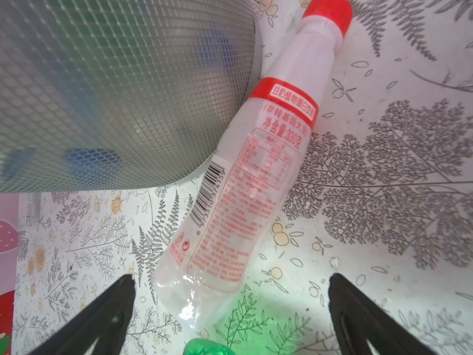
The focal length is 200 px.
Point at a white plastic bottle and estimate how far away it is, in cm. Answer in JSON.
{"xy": [252, 173], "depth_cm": 11.4}
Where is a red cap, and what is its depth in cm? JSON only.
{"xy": [328, 11], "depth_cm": 12.4}
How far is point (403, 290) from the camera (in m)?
0.113
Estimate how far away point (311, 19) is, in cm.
12.7
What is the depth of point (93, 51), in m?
0.074
